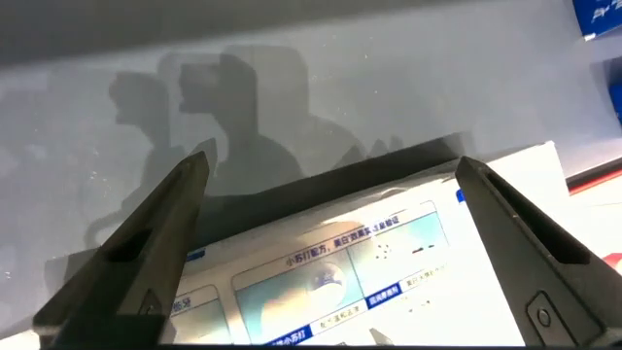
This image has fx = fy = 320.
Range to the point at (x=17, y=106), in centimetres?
about 13.1 cm

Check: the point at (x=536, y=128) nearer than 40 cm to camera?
yes

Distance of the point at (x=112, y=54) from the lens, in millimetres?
about 142 mm

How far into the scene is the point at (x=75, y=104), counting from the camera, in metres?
about 0.137 m

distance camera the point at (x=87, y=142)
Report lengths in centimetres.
about 13.7 cm

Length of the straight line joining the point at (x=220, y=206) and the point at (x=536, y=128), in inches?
about 7.4 in

